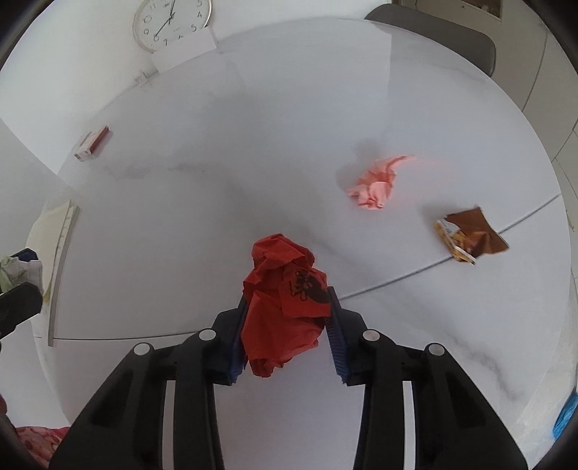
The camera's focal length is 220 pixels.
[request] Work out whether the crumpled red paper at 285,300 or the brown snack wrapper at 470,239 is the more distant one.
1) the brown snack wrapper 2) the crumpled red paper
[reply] 1)
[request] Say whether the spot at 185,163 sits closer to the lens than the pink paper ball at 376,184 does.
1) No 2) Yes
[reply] 1)
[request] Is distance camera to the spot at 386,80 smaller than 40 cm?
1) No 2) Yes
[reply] 2)
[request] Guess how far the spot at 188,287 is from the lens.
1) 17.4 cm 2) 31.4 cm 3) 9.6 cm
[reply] 1)
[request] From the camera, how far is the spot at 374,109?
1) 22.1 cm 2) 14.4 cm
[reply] 1)
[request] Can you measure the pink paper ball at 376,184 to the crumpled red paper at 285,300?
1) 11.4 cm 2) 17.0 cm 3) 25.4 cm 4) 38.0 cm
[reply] 1)
